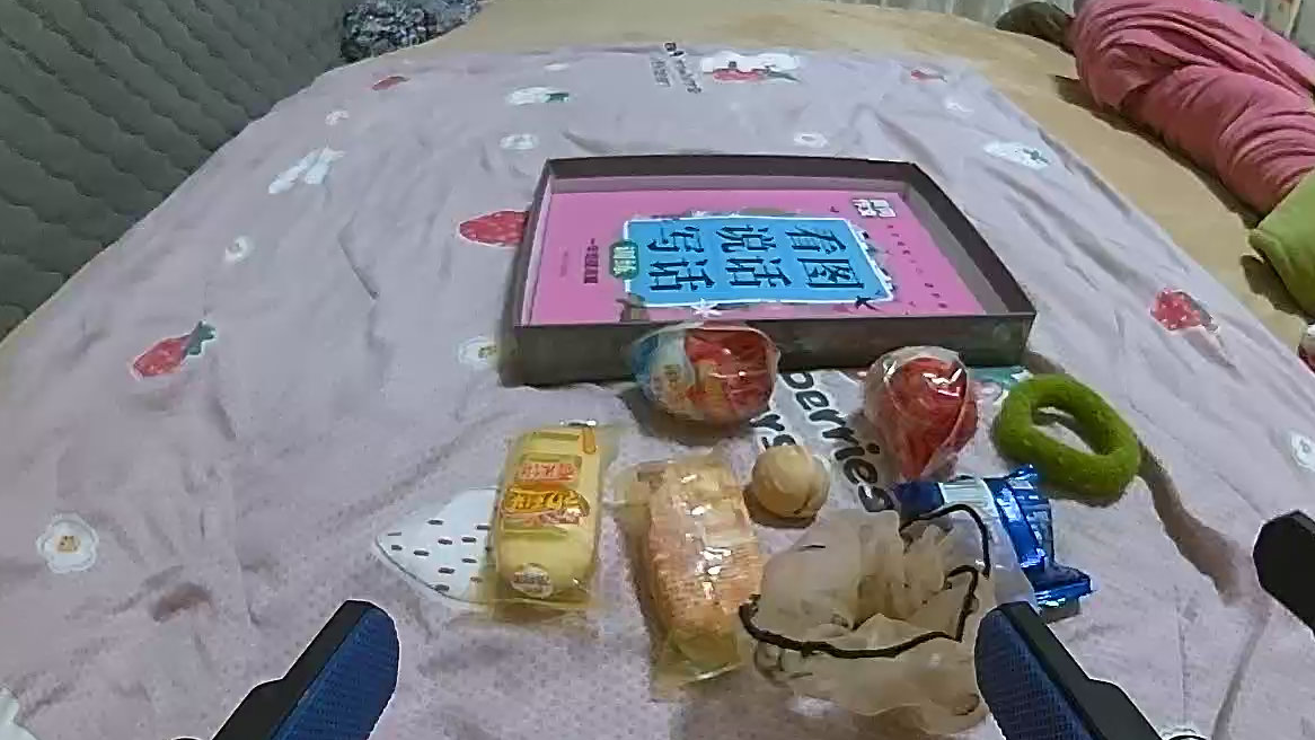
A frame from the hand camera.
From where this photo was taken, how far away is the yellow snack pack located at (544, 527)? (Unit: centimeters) 25.3
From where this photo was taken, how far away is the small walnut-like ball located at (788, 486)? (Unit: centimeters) 28.5
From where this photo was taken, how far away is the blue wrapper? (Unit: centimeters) 26.4
